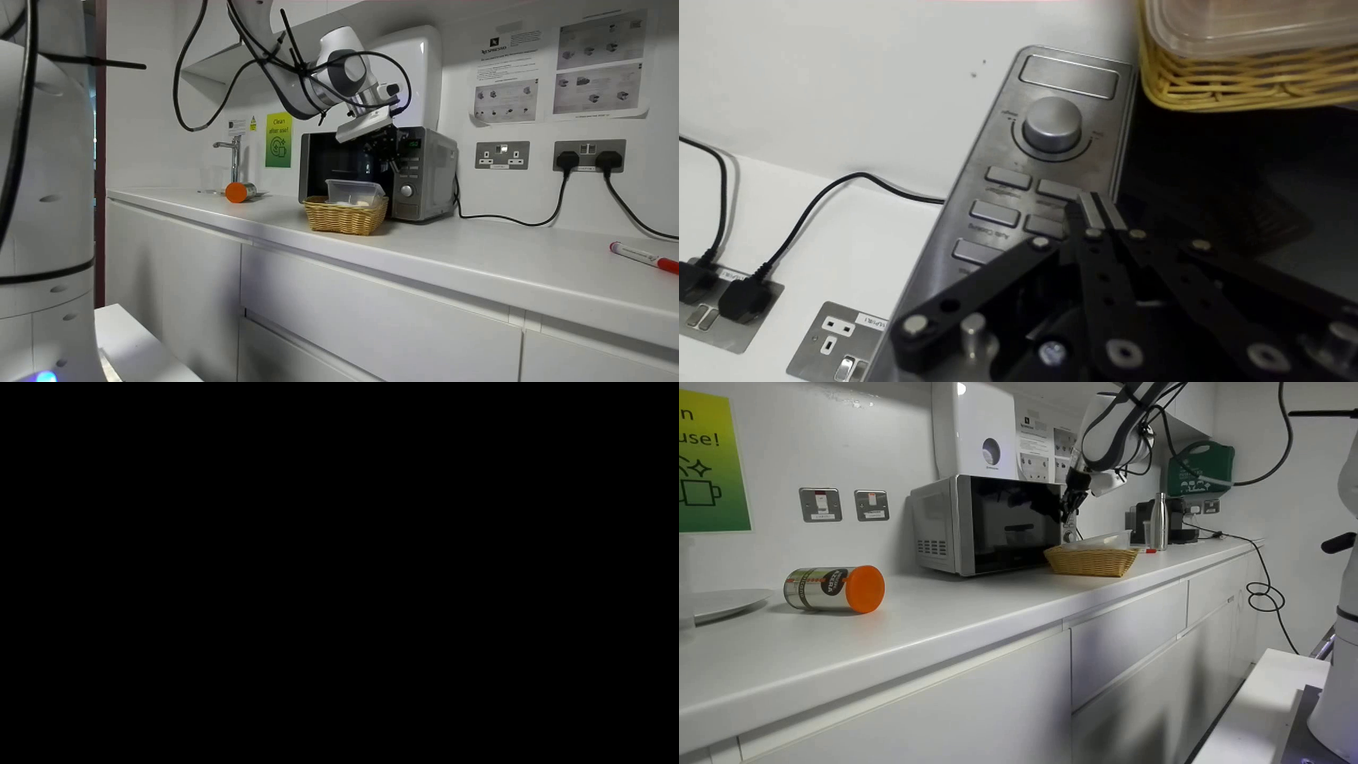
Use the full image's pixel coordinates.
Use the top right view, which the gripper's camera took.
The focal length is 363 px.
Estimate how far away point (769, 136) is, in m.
0.51
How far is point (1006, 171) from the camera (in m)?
0.19
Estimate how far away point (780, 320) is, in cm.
45.2
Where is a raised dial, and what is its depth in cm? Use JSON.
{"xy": [1053, 121], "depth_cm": 19.5}
